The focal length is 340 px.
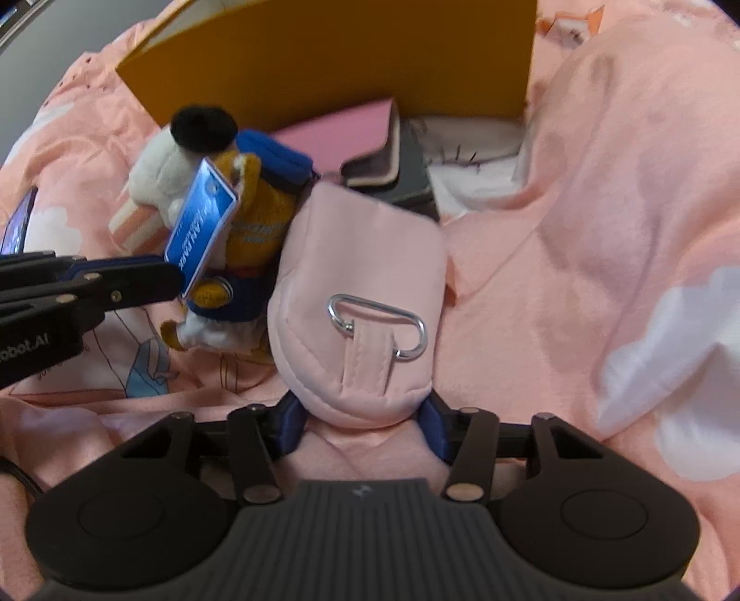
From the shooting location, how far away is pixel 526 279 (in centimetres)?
18.2

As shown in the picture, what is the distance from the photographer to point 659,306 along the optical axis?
4.70 inches

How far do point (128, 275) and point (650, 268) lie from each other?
0.766 feet

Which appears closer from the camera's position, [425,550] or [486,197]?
[425,550]

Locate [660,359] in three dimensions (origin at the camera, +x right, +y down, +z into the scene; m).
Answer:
(0.136, 0.022, 0.114)

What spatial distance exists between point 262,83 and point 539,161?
199 millimetres

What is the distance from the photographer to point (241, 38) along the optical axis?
164mm

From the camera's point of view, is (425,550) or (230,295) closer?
(425,550)

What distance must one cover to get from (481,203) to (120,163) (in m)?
0.321

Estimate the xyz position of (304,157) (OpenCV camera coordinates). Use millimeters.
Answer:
(-31, -79, 165)

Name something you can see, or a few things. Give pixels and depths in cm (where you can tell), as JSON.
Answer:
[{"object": "dark notebook", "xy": [411, 180], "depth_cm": 20.0}, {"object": "pink pouch", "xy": [365, 296], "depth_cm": 14.7}, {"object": "phone", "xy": [19, 226]}]

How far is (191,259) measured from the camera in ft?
0.491

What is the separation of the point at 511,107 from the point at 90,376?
1.141 feet

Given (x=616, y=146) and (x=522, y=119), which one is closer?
(x=616, y=146)

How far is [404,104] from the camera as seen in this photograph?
22.0cm

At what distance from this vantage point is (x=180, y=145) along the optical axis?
164mm

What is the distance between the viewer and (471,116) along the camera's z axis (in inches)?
8.83

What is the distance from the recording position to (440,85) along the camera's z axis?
0.201 metres
